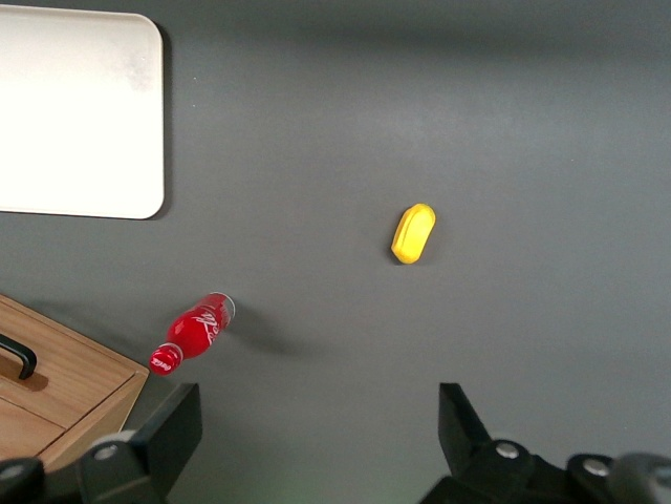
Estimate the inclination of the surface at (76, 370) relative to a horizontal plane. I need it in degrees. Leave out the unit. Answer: 83
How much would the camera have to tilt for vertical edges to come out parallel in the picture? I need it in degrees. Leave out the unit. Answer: 81
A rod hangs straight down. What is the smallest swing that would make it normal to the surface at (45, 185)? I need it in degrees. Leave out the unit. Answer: 0
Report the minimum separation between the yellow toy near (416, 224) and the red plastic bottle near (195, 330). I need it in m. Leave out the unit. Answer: 0.237
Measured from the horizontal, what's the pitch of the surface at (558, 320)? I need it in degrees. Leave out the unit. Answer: 0
